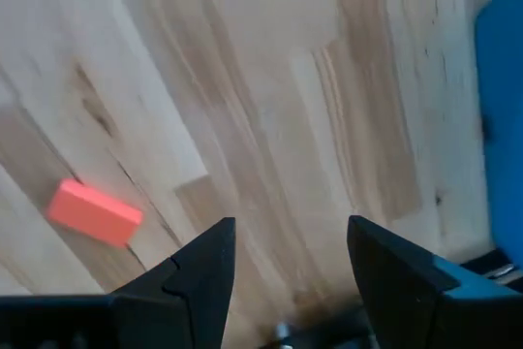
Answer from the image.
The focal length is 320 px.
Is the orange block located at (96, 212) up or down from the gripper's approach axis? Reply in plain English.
In gripper coordinates, the vertical direction toward the orange block located at (96, 212) is down.

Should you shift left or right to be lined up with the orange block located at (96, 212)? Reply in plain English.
To line up with the orange block located at (96, 212), the gripper must shift left.

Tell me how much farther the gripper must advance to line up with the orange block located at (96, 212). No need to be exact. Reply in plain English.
The remaining forward travel before the fingers are even with the orange block located at (96, 212) is 11 cm.

